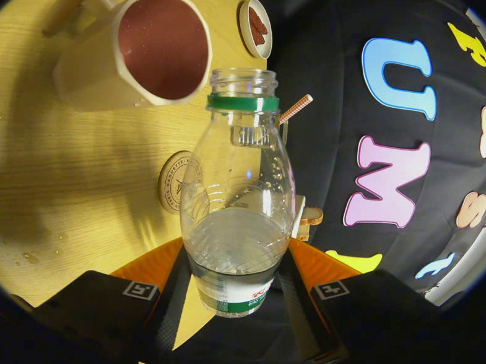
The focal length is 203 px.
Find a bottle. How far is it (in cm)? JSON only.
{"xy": [236, 202], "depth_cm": 9.1}
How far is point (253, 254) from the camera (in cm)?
9.3
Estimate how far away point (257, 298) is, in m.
0.106
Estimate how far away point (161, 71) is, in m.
0.118
